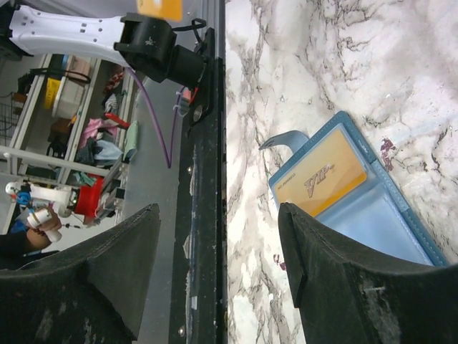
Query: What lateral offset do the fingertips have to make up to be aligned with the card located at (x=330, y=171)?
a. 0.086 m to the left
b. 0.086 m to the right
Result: b. 0.086 m to the right
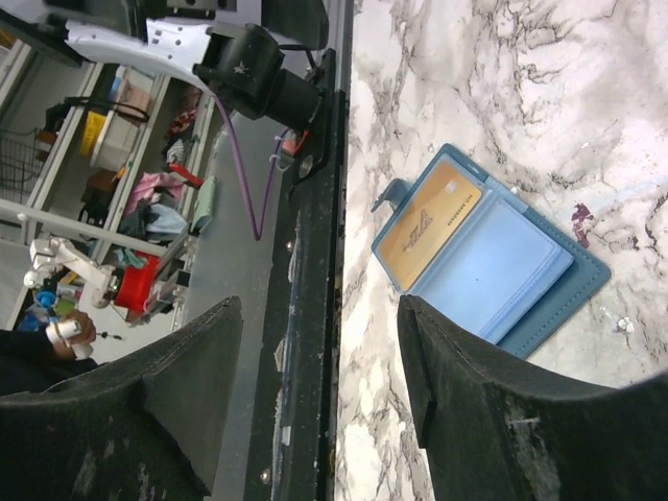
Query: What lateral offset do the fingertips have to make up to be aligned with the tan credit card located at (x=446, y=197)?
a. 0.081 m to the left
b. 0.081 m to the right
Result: b. 0.081 m to the right
